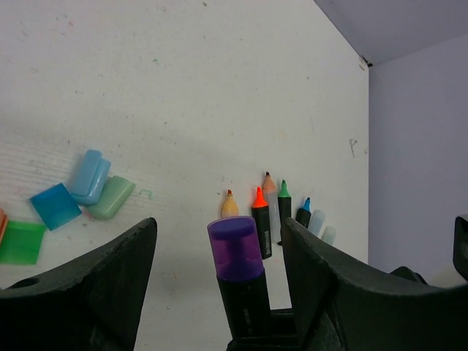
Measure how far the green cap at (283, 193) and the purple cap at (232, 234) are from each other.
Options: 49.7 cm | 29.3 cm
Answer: 29.3 cm
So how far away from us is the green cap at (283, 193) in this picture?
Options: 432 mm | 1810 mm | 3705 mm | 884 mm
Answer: 432 mm
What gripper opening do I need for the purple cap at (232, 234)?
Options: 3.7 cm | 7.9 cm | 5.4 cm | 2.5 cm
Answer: 2.5 cm
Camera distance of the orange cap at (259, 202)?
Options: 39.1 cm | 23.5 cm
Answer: 39.1 cm
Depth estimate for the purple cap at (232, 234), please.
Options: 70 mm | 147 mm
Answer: 147 mm
